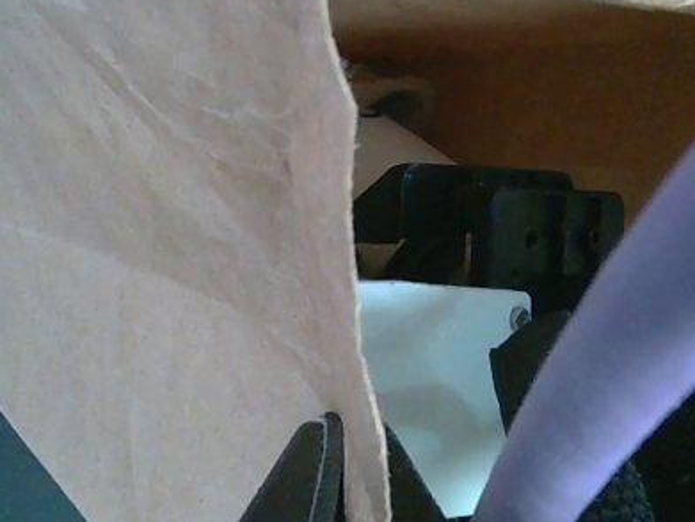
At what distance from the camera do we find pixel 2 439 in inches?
14.41

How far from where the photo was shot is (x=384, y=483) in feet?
0.236

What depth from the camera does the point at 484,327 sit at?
0.159m

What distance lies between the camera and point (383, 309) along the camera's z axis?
0.146 metres

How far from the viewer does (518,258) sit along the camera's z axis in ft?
0.565

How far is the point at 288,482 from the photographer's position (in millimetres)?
73

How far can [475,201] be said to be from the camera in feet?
0.568

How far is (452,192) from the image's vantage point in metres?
0.188

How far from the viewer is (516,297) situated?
16.5 centimetres
